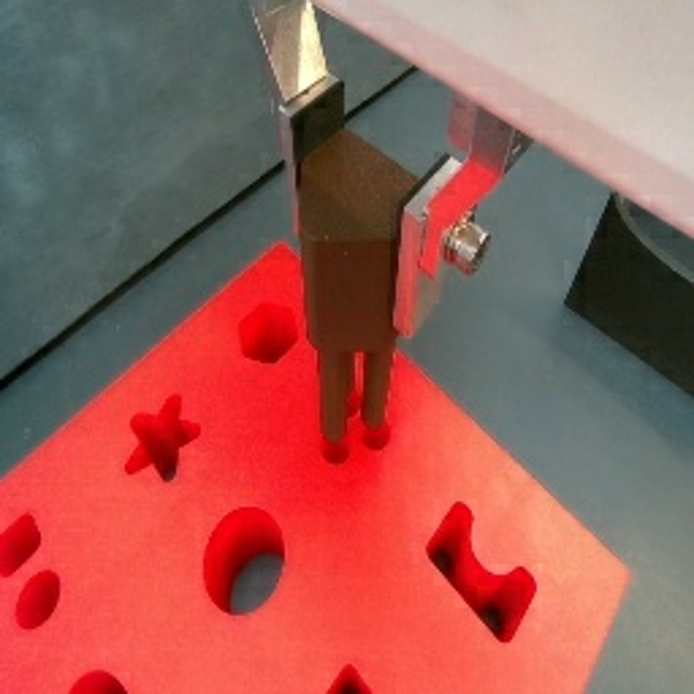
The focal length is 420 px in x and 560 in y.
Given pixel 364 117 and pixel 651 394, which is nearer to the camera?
pixel 651 394

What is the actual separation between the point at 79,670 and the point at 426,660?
0.137 metres

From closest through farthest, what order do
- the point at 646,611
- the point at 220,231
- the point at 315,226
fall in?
the point at 315,226
the point at 646,611
the point at 220,231

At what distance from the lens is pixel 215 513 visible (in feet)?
0.635

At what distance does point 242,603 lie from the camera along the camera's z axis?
0.222m

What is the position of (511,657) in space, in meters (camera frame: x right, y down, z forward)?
(0.067, 0.091, 0.164)

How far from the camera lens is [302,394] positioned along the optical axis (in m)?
0.223

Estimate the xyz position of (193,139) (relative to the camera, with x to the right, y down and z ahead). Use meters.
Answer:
(-0.120, -0.129, 0.349)

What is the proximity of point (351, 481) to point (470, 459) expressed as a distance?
0.190ft

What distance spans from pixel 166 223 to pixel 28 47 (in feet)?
0.398

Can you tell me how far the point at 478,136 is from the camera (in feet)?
0.326

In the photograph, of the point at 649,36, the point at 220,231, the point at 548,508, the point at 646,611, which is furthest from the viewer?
the point at 220,231

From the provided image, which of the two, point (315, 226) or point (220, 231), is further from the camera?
point (220, 231)

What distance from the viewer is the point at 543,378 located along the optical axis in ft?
0.929

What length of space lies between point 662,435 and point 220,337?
0.273 meters

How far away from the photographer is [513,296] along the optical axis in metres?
0.317

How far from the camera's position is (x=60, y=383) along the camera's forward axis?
0.955ft

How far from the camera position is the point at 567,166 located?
389mm

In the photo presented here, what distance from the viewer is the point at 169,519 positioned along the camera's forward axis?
7.59 inches

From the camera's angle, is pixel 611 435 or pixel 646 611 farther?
pixel 611 435

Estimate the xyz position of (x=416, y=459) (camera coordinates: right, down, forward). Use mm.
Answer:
(37, 41, 204)

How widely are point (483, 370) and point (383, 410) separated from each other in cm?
12.9

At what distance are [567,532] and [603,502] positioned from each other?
0.077m
